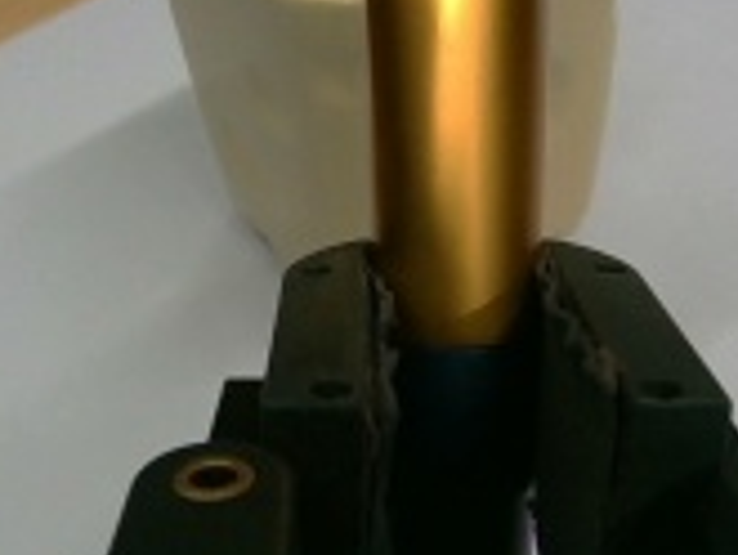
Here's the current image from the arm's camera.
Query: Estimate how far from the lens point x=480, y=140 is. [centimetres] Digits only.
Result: 9.3
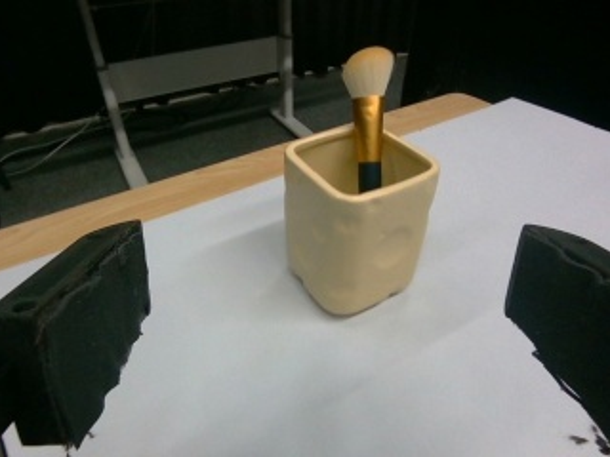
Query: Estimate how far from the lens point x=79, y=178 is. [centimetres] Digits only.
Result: 162.5
